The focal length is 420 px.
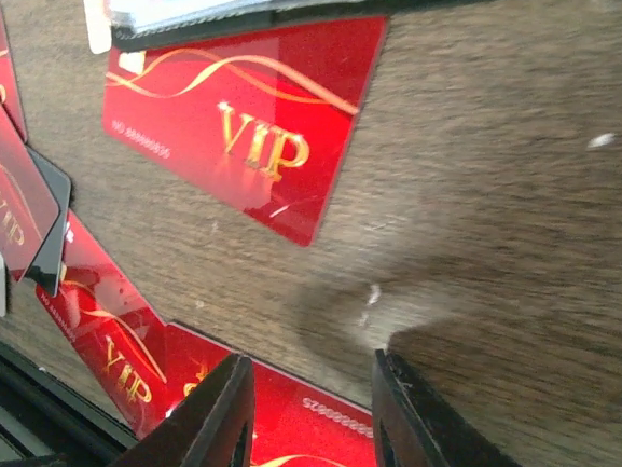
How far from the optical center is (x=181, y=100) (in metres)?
0.115

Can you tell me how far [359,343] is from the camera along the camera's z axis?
100 mm

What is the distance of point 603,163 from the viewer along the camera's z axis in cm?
6.9

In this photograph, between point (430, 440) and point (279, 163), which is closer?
point (430, 440)

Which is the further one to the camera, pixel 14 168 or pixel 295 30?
pixel 14 168

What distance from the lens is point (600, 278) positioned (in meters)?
0.072

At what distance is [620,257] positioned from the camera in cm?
7.0

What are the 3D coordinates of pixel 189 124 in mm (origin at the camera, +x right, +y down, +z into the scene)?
(-34, -30, 115)

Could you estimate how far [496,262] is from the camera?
0.081 metres

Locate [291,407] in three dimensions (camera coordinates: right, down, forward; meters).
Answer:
(-0.005, 0.047, 0.115)

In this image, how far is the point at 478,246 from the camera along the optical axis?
0.269 feet

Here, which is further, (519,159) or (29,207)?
(29,207)

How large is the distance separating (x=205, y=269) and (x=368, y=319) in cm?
5.2

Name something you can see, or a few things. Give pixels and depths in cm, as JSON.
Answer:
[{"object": "red credit card", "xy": [246, 120], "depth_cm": 10.4}]

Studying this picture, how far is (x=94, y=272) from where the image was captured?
15.4 centimetres

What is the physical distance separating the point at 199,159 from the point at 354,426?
8.1 centimetres

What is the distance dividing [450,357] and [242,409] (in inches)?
1.78

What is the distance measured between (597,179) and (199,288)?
102mm
